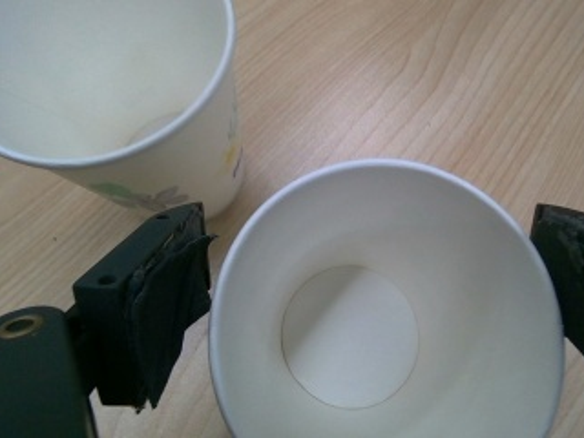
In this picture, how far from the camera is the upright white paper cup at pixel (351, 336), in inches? 6.0
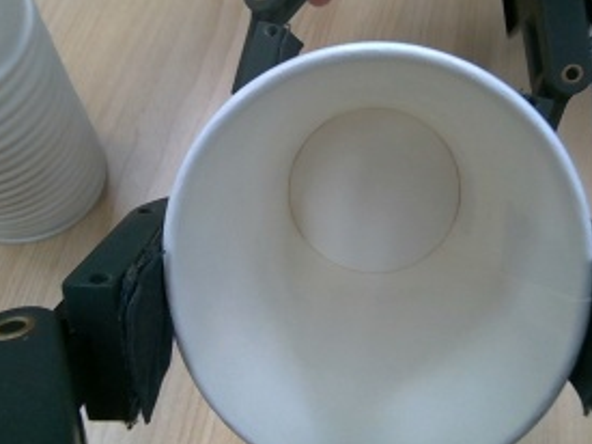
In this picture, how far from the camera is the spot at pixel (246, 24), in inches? 11.1
